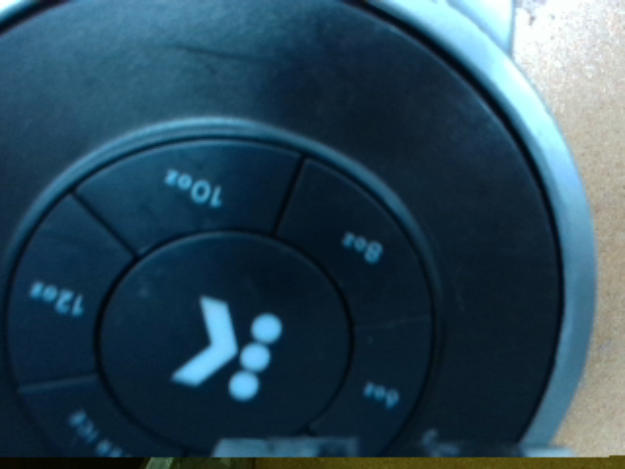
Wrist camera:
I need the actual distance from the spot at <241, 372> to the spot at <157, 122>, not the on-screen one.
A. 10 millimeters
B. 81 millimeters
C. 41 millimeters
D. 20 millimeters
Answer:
C
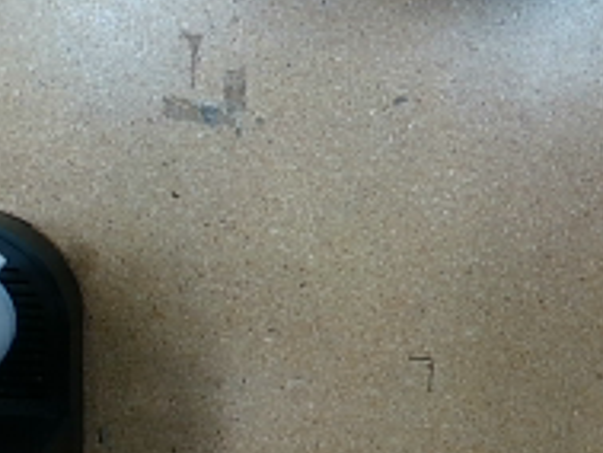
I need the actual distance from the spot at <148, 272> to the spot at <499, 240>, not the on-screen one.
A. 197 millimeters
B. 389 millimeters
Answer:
A
